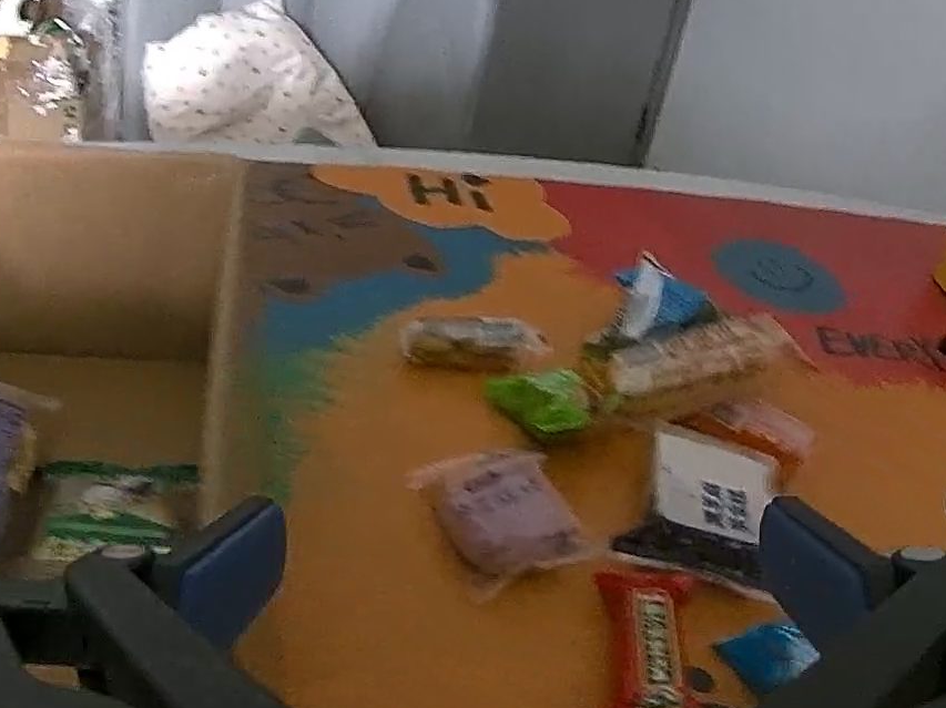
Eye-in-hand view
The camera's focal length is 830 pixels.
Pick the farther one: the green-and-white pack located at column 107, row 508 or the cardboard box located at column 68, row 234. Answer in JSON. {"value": "cardboard box"}
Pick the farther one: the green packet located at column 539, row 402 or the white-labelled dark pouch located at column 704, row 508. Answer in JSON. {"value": "green packet"}
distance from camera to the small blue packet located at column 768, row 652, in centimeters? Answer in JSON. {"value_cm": 26.5}
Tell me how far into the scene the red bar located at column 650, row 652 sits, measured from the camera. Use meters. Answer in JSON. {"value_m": 0.249}
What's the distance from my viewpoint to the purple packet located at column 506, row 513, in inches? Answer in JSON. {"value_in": 11.2}
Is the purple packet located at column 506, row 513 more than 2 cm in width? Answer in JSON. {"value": true}
